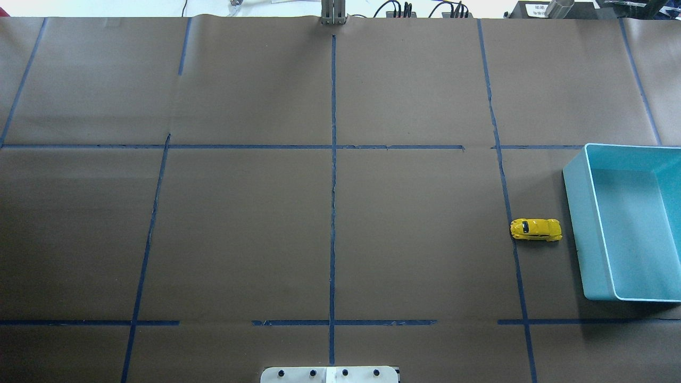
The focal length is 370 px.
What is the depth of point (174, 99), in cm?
93.9
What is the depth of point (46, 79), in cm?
95.8
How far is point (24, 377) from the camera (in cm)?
70.9
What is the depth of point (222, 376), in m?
0.721
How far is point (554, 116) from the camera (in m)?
0.935
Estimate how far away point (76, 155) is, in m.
0.887
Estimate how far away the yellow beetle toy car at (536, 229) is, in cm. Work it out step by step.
Edges: (511, 229), (561, 229)
Real span ≈ 10.9 cm
Span in pixels = 561 - 511 = 50 px
Depth = focal length * real span / span in pixels = 370 * 10.9 / 50 = 80.7 cm
